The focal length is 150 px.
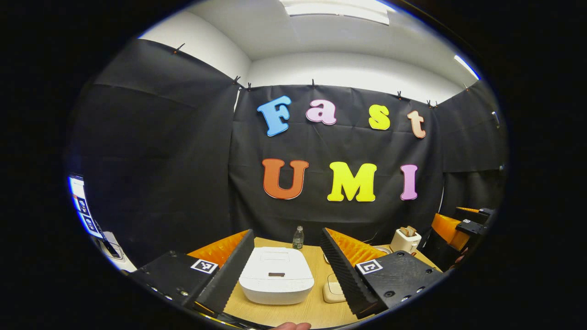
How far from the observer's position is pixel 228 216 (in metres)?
0.942

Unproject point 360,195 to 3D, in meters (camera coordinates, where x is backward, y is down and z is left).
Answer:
(-0.916, 0.225, -0.470)

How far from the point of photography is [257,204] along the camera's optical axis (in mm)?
984

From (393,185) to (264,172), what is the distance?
94.6 cm

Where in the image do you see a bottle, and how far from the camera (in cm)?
(298, 238), 71.5 cm

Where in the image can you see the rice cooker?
[276, 275]

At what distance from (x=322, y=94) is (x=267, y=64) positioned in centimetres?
101.4

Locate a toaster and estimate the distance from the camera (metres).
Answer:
[406, 238], 0.537 metres

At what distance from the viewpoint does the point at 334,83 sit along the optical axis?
3.315 ft

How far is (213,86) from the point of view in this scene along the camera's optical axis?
786 mm

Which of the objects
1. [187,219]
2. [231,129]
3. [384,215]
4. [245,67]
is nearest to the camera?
[187,219]

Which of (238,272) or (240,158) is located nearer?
(238,272)

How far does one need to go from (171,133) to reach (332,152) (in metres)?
1.025

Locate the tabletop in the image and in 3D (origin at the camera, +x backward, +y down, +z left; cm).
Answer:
(316, 266), at (-58.9, 58.3, -12.5)

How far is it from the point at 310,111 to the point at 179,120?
89.9 cm

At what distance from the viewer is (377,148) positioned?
923 millimetres

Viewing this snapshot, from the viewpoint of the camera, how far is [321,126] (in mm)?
1008

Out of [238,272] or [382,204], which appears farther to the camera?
[382,204]

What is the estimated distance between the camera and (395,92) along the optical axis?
0.943m

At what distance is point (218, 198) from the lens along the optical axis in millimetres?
888

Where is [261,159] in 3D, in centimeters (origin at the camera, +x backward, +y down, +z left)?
(-103.8, -6.2, 22.3)
